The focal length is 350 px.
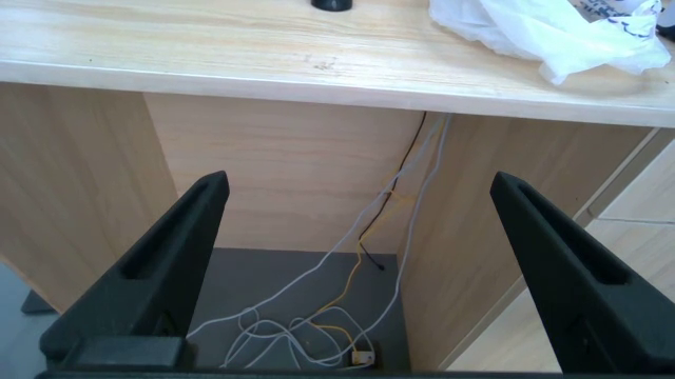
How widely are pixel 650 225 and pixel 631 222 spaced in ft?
0.12

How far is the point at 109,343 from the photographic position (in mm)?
65

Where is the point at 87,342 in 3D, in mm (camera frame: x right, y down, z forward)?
(-46, 28, 65)

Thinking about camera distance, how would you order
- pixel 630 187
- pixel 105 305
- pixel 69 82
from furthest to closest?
1. pixel 630 187
2. pixel 69 82
3. pixel 105 305

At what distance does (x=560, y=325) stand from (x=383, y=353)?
41.63 inches

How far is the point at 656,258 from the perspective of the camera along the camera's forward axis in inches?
20.24

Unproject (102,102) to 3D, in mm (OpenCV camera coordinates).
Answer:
(-436, -179, 660)

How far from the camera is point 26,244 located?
52.3 cm

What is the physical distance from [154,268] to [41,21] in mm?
375

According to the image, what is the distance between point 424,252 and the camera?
0.95 m

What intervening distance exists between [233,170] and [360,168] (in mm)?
353

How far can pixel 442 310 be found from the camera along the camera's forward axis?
818 millimetres

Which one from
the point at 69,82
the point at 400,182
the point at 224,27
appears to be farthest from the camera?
the point at 400,182

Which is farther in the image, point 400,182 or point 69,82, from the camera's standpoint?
point 400,182

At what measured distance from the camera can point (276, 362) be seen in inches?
40.03

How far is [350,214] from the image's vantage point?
3.605ft

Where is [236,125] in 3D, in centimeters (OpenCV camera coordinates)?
(-23.5, -17.4, 86.0)

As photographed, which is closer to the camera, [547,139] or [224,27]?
[224,27]

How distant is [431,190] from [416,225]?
0.509 ft

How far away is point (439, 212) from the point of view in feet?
2.81

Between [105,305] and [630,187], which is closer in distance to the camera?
[105,305]

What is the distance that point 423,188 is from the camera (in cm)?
97.2

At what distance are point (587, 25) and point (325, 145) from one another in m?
0.67
